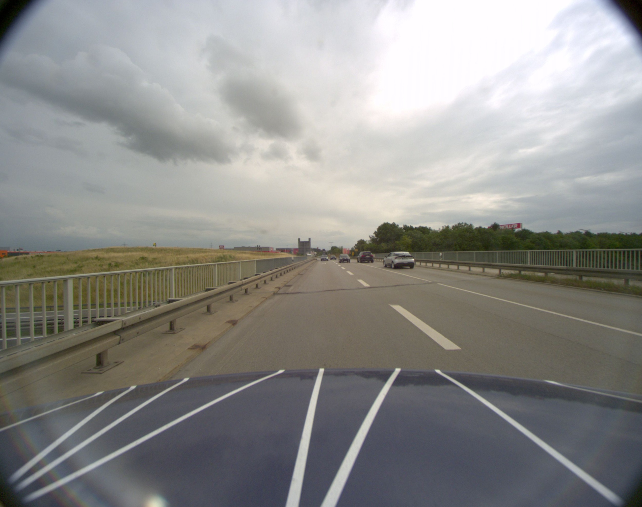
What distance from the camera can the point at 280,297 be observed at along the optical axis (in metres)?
8.69

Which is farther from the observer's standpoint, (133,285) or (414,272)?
(414,272)

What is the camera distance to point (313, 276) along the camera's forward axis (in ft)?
52.3

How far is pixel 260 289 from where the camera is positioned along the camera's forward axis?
10.1m

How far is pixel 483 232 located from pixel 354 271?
236 ft

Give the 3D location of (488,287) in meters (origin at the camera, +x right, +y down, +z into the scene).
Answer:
(6.91, 1.32, 9.38)

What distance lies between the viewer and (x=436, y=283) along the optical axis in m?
10.9

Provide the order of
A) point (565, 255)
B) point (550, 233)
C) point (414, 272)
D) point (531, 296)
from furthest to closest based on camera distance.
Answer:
point (550, 233)
point (414, 272)
point (565, 255)
point (531, 296)

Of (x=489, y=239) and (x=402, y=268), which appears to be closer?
(x=402, y=268)

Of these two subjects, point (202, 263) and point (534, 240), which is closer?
point (202, 263)

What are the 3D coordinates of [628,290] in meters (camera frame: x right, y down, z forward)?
(9.63, 1.08, 7.09)

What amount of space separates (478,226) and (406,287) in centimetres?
7994

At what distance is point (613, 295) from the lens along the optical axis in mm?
7180

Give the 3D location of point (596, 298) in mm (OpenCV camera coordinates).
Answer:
(8656, 1329, 7125)

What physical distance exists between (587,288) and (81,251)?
10683 centimetres

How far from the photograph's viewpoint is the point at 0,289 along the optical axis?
1675 inches

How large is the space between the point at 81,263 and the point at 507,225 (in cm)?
12869

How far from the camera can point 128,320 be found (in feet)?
14.2

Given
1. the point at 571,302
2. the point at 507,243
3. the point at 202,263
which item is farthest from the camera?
the point at 507,243

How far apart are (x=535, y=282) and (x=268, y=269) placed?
45.7 feet

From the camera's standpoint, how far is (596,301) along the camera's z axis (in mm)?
6719

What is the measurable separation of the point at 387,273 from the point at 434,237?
194ft

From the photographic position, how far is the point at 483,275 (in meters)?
13.0
